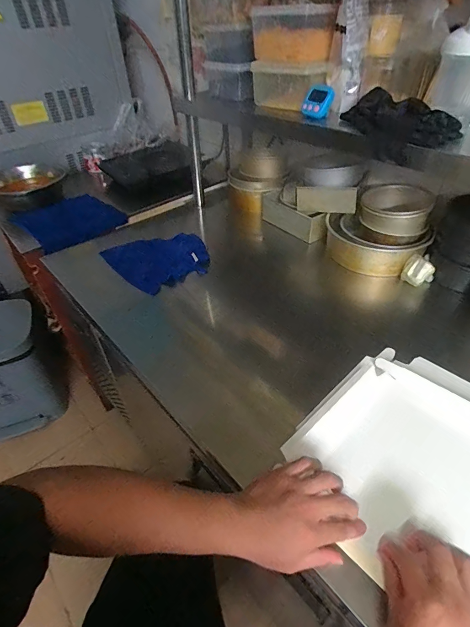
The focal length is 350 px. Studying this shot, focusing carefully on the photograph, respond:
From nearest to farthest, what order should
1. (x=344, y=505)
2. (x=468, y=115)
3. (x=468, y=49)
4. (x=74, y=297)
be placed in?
1. (x=344, y=505)
2. (x=468, y=49)
3. (x=468, y=115)
4. (x=74, y=297)

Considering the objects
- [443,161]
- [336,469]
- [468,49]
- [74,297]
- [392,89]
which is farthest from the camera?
[74,297]

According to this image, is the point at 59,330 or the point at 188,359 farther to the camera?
the point at 188,359

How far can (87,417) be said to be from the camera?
4.652ft

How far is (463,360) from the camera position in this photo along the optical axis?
79.9 cm

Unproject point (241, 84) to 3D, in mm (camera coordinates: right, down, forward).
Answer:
(16, -596, 902)

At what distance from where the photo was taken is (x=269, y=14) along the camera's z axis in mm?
712

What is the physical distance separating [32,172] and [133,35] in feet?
2.11

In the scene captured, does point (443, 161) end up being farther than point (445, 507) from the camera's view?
Yes

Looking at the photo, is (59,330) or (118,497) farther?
(59,330)

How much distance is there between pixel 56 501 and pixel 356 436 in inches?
15.79

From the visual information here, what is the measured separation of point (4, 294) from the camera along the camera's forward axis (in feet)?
4.60

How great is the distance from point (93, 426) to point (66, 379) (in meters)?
0.23

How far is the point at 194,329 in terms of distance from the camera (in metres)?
1.54

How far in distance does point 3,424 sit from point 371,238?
1.47m

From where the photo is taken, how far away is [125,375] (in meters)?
1.43

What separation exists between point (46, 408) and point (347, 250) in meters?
1.28

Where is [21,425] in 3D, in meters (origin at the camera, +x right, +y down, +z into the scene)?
(-0.847, 0.444, 1.375)

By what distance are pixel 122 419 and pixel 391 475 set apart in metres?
1.20

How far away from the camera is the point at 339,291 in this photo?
0.99 metres

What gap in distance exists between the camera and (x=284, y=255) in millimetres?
1417

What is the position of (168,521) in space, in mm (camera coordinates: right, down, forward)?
(-79, 248, 413)

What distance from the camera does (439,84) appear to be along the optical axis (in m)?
0.61
